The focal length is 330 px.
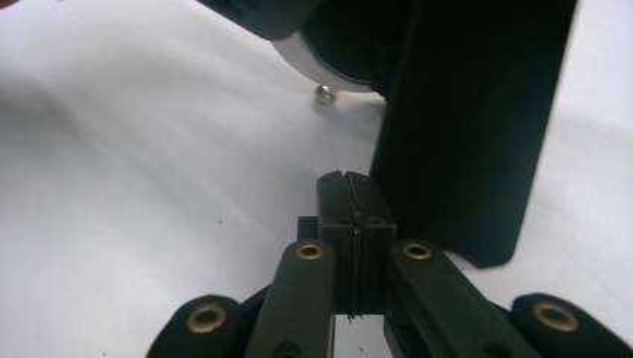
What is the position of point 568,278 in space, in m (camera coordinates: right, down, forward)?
(0.102, 0.041, 0.131)

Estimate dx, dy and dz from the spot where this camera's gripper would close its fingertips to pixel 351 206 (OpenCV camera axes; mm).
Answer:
(0, 0, -33)

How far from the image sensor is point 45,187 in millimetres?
145

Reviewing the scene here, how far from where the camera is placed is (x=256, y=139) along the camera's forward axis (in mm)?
164

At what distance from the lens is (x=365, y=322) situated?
109 mm

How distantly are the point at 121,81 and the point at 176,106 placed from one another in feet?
0.133

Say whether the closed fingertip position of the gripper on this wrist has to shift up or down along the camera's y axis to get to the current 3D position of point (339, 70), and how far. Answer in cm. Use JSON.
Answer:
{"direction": "up", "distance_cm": 4.8}

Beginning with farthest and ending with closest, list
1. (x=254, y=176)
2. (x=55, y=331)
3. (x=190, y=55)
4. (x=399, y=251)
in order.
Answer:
(x=190, y=55) > (x=254, y=176) > (x=55, y=331) > (x=399, y=251)

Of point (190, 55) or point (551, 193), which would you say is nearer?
point (551, 193)

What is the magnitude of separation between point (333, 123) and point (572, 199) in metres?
0.120

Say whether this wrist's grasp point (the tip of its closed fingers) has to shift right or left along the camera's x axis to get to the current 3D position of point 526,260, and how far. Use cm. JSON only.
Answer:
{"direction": "right", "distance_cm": 7.9}

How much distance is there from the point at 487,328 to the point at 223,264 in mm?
102

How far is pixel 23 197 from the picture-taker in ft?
0.464

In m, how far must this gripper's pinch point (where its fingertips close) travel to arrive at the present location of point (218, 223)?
0.058

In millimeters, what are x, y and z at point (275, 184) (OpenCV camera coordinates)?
(-19, 3, 150)

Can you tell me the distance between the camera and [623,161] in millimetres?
165

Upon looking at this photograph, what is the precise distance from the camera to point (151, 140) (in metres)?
0.161

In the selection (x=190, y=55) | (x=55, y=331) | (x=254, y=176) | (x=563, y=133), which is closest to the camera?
(x=55, y=331)

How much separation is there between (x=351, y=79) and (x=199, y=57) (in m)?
0.115

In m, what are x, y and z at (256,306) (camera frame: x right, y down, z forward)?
(-0.011, 0.024, 0.061)

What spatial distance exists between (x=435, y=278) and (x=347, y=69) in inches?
3.51

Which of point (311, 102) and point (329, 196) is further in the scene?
point (311, 102)

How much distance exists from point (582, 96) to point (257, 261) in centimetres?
21.0

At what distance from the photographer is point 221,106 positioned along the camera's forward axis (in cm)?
17.6

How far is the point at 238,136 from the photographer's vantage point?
0.542ft

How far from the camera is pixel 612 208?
0.150 meters

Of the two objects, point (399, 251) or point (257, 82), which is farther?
point (257, 82)
